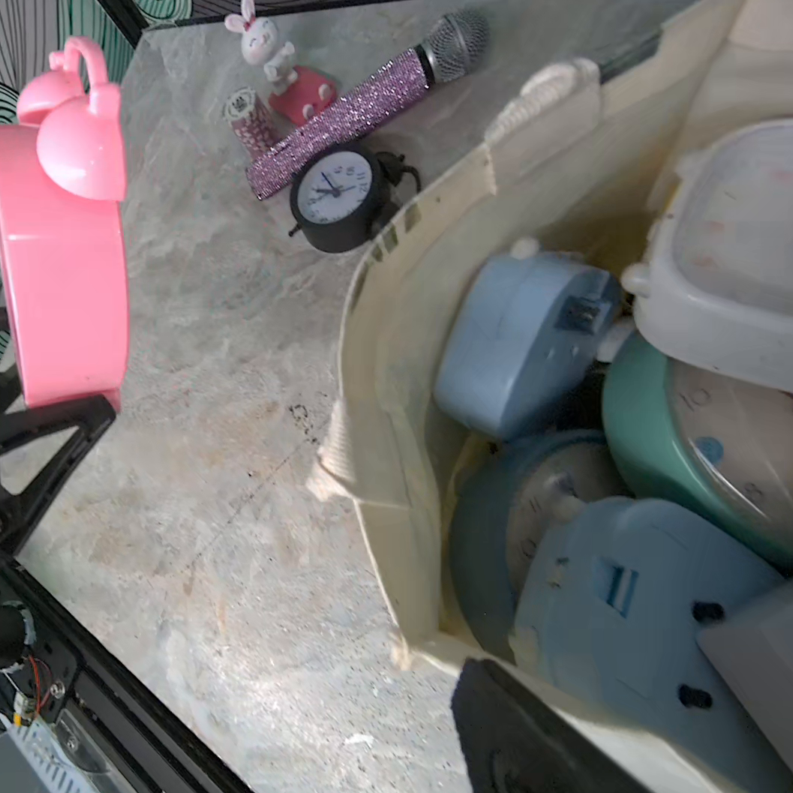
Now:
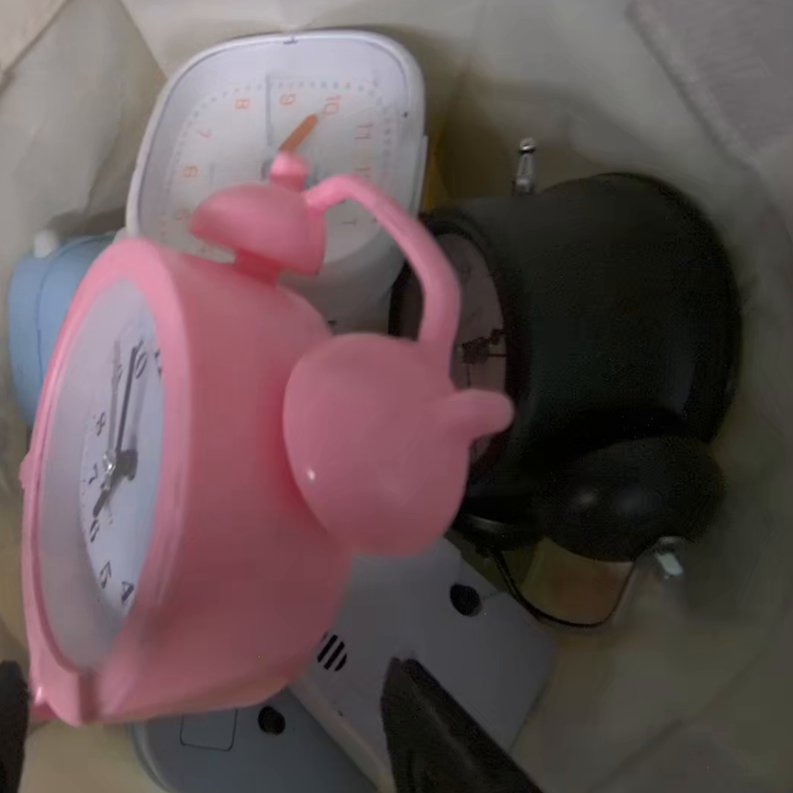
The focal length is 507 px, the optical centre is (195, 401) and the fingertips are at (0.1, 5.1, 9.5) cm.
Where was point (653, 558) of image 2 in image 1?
out of view
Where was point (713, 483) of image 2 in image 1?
out of view
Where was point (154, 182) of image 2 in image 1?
[685, 229]
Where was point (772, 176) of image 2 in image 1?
out of view
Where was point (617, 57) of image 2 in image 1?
out of view
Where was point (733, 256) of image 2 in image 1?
out of view
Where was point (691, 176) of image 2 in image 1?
out of view
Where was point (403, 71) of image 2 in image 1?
out of view
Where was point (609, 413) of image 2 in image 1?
out of view
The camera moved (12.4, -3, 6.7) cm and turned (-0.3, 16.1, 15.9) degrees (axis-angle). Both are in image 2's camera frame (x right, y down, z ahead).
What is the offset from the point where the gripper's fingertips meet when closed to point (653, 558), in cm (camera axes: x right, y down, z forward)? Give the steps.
In image 1: out of view, so can't triangulate
Depth by eye ≈ 10.6 cm
Right of the camera ≈ 9.6 cm
Down from the camera ≈ 3.1 cm
From the fingertips = (right, down, depth) − fingertips = (9.6, 3.1, 10.6) − (0.1, 5.1, 9.5) = (9.5, -2.0, 1.1) cm
Between the fingers? no
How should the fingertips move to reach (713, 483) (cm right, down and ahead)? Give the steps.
In image 1: out of view, so can't triangulate
Depth by eye ≈ 9.7 cm
Right of the camera = (x − centre x) × depth ÷ focal length = (713 − 195) × 9.7 ÷ 507 = 9.9 cm
Down from the camera = (y − centre y) × depth ÷ focal length = (483 − 401) × 9.7 ÷ 507 = 1.6 cm
From the fingertips = (right, down, depth) − fingertips = (9.9, 1.6, 9.7) − (0.1, 5.1, 9.5) = (9.8, -3.5, 0.2) cm
Between the fingers? no
